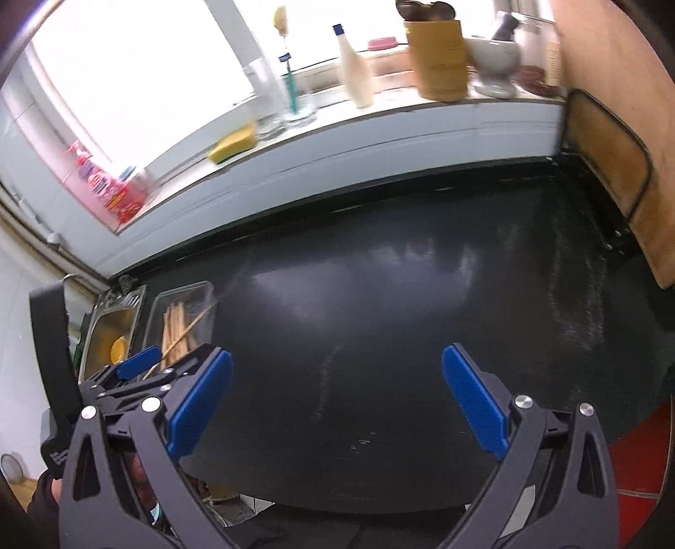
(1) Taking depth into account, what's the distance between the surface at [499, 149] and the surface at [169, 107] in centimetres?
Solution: 74.0
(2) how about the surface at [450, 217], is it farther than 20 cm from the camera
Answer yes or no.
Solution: yes
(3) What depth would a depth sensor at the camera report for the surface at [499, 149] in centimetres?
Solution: 40.4
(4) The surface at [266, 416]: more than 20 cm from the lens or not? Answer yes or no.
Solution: yes
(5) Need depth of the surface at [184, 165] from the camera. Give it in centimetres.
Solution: 49.7
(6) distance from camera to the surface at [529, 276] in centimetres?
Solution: 33.7
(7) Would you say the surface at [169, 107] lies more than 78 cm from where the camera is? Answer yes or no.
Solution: no
